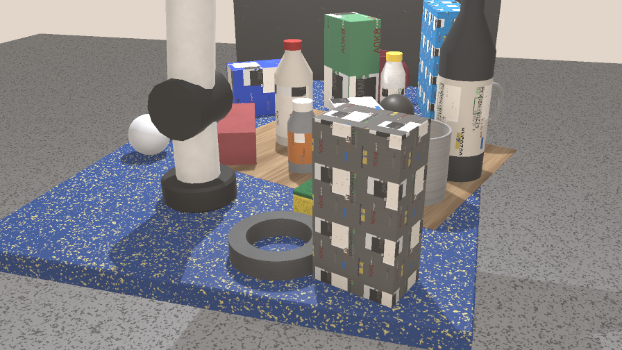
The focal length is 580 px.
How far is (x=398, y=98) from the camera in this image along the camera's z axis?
1020 millimetres

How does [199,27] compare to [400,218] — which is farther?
[199,27]

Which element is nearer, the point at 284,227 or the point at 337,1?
the point at 284,227

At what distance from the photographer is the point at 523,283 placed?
1917mm

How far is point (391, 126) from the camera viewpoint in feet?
1.722

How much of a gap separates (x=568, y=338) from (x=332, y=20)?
1182mm

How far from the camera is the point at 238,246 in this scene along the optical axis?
63.7cm

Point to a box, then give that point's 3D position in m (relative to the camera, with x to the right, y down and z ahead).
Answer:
(368, 199), at (0.054, 0.023, 0.542)

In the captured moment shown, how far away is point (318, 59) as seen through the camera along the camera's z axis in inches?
54.83

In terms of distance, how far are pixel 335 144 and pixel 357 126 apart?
0.100ft

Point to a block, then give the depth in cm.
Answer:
(238, 135), 89.2 cm

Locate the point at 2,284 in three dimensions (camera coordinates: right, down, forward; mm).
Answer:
(-1030, 365, 1932)

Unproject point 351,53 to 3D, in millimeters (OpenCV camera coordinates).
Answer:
(74, -222, 1056)

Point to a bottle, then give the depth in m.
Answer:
(300, 136), 0.855 m

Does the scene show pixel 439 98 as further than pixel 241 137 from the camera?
No

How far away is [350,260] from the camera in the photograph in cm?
58.1

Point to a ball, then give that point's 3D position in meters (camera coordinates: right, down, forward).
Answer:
[146,136], at (-0.259, -0.061, 0.913)

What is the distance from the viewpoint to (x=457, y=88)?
0.795m

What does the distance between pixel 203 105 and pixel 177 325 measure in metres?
1.185

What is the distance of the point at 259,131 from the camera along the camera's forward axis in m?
1.055

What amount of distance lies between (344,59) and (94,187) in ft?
1.652
